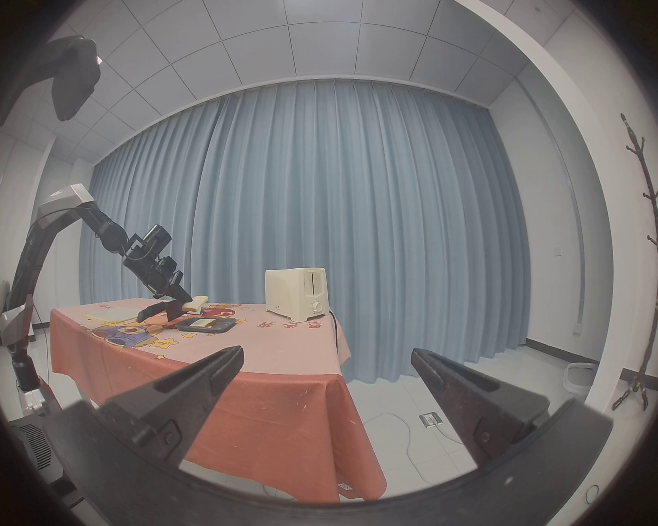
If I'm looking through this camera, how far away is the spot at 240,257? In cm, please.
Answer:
around 127.3 centimeters
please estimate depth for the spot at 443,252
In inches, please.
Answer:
around 49.7 inches
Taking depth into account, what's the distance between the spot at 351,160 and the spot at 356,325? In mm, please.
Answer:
around 1293 millimeters
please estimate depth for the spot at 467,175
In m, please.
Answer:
around 1.275 meters
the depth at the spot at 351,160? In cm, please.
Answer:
around 132.2 centimeters
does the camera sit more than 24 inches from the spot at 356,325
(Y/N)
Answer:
Y
